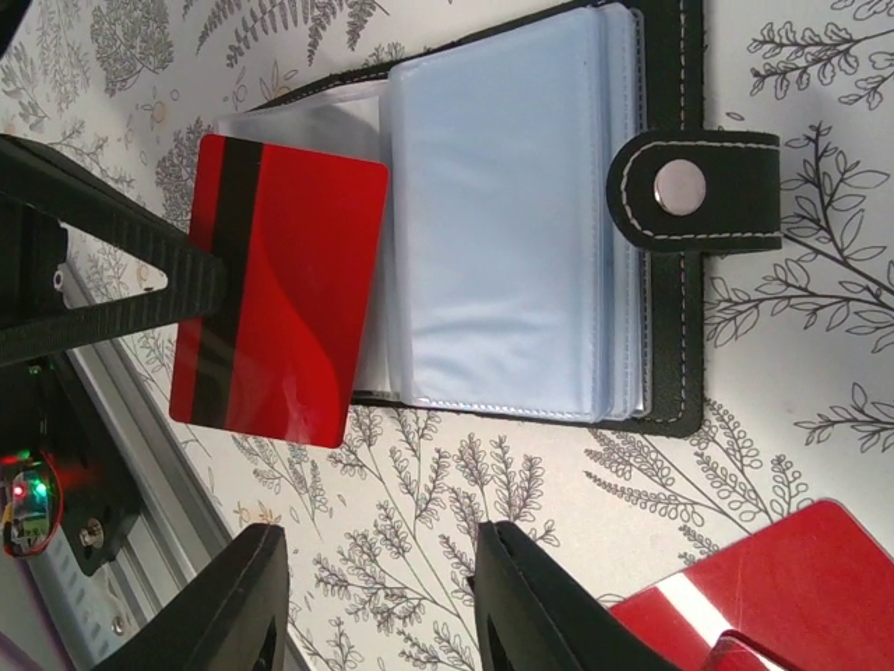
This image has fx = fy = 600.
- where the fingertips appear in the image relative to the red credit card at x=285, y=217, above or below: below
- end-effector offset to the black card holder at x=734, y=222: 6.2 centimetres right; 4.5 centimetres up; 3.7 centimetres forward
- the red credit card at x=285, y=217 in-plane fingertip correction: 3.0 centimetres left; 3.0 centimetres up
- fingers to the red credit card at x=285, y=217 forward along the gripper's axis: 9.5 centimetres
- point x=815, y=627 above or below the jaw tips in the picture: below
